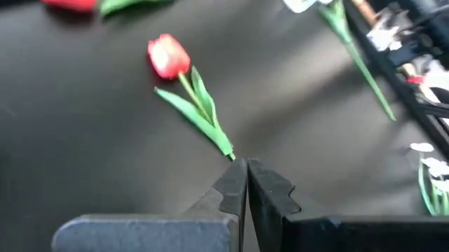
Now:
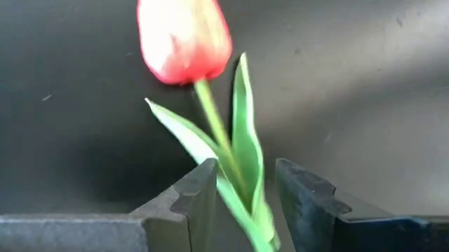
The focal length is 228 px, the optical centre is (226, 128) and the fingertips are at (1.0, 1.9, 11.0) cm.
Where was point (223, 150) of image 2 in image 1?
[195, 103]
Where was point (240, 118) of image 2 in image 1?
[198, 91]
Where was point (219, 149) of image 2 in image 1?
[194, 104]
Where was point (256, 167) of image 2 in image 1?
[210, 106]
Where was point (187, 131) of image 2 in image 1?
[178, 96]
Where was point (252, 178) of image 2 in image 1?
[209, 110]
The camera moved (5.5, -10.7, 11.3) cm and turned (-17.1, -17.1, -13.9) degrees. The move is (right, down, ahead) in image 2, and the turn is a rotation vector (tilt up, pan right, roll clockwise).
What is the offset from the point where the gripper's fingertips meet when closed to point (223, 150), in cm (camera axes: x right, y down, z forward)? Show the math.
Same point in image 1: (195, 103)
Lens distortion: small
Corrected for the turn = (195, 103) rotated by (17.1, 17.1, 13.9) degrees = (280, 30)
Parallax in y = 30 - 150 = -120 px
Pixels from centre = 30 - 128 = -98 px
Depth = (focal length · move down - pixels from centre · move ahead) / parallax = (228 · (-10.7) - (-98) · 11.3) / (-120) = (-2439.6 - (-1107.4)) / (-120) = -1332.2 / (-120) = 11.1 cm
Right of the camera = (x - centre x) · depth / focal length = (223 - 226) · 11.1 / 228 = -0.1 cm
Down from the camera = (y - centre y) · depth / focal length = (150 - 128) · 11.1 / 228 = 1.1 cm
Offset = (right, down, depth) - fingertips = (-0.1, 1.1, 11.1) - (1.0, 1.9, 11.0) = (-1.1, -0.8, 0.1) cm
If I closed now, would that point be between the fingertips? yes
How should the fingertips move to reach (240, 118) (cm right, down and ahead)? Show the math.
Same point in image 1: (198, 91)
Lens distortion: small
Corrected for the turn = (198, 91) rotated by (17.1, 17.1, 13.9) degrees = (287, 17)
Parallax in y = 17 - 118 = -101 px
Pixels from centre = 17 - 128 = -111 px
Depth = (focal length · move down - pixels from centre · move ahead) / parallax = (228 · (-10.7) - (-111) · 11.3) / (-101) = (-2439.6 - (-1254.3)) / (-101) = -1185.3 / (-101) = 11.7 cm
Right of the camera = (x - centre x) · depth / focal length = (240 - 226) · 11.7 / 228 = 0.7 cm
Down from the camera = (y - centre y) · depth / focal length = (118 - 128) · 11.7 / 228 = -0.5 cm
Offset = (right, down, depth) - fingertips = (0.7, -0.5, 11.7) - (1.0, 1.9, 11.0) = (-0.3, -2.4, 0.7) cm
If I closed now, would that point be between the fingertips? no
